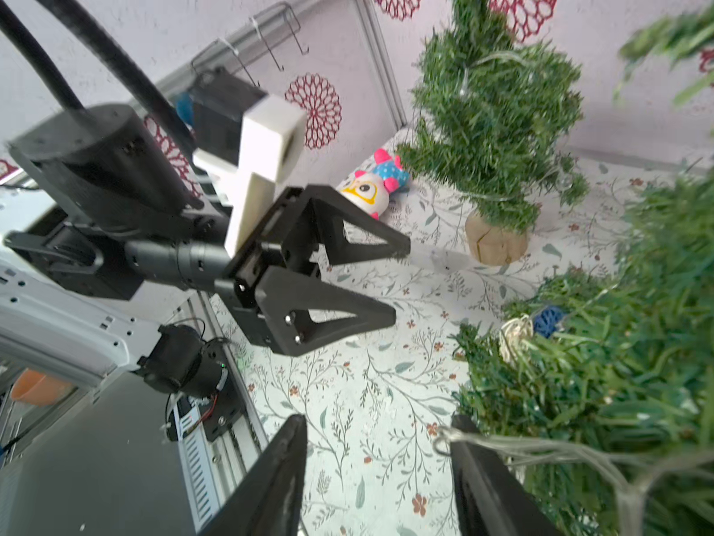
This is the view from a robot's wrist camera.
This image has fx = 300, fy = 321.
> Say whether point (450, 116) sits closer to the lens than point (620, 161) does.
yes
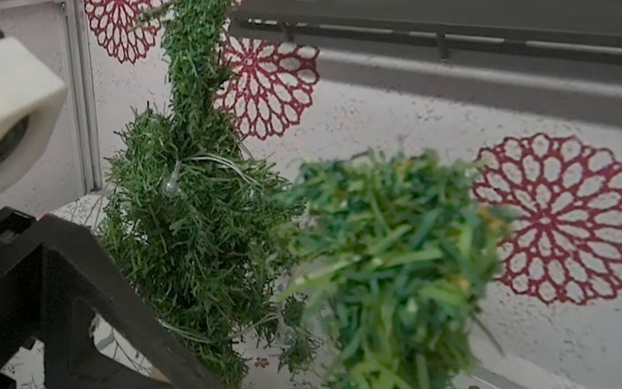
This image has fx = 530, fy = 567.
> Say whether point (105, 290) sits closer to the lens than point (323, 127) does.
yes
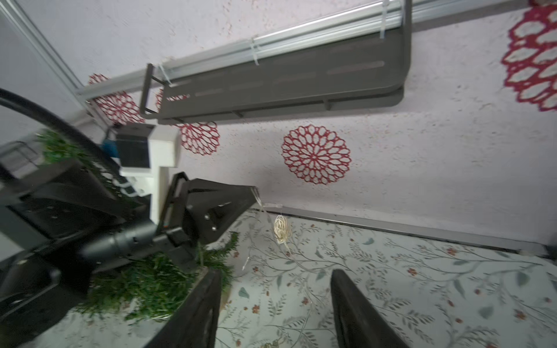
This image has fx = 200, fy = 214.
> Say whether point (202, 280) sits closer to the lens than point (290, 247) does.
yes
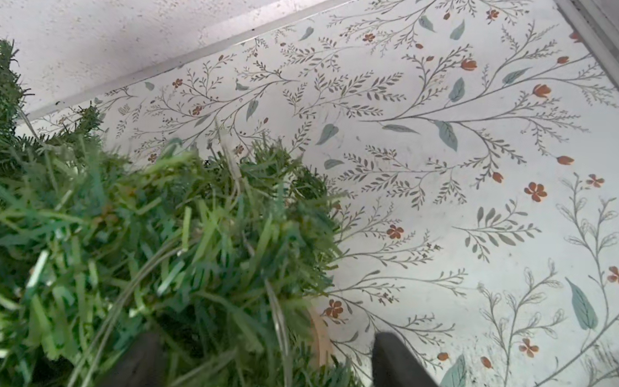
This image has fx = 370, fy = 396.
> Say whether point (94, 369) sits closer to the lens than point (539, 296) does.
yes
